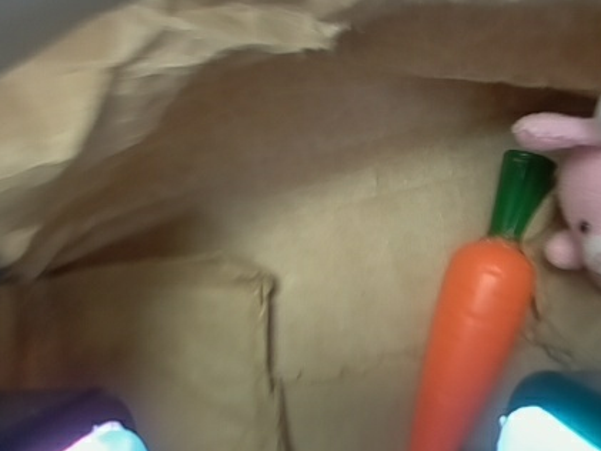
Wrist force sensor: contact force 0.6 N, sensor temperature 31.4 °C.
How far would I have to move to get from the surface at column 420, row 391 to the paper bag at pixel column 236, row 147 in a straight line? Roughly is fine.
11 cm
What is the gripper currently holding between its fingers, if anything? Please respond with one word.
Nothing
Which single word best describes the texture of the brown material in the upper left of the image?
Crumpled
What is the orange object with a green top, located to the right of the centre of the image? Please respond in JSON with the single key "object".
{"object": "carrot"}
In this picture, how far from the camera is the surface at column 50, row 184? Roughly is fine.
10 cm
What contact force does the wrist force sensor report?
The wrist force sensor reports a contact force of 0.6 N.
If you stretched a string from the surface at column 344, row 124 straight to the carrot at pixel column 473, row 318, how long would it be? Roughly is fine.
8 cm
Distance of the surface at column 581, row 360 relative to the surface at column 421, row 274? Roughly is fine.
6 cm
